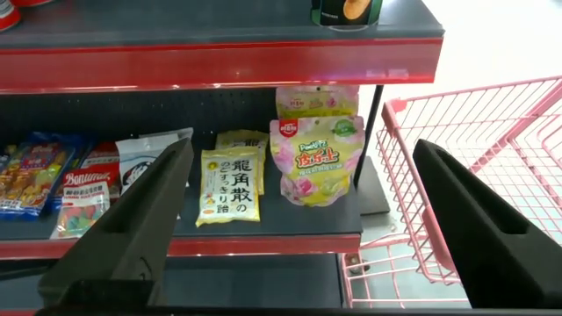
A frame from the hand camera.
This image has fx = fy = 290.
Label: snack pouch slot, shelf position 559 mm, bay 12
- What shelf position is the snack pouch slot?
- The snack pouch slot is at shelf position 559 mm.
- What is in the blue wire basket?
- The wire basket is pink, not blue.
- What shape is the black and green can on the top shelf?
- Cylindrical
- 200 mm — is the pink-green bag at (318, 154) closer than that to the camera? Format: JSON
- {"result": false}
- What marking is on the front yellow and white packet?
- It has large black East Asian characters printed on it.
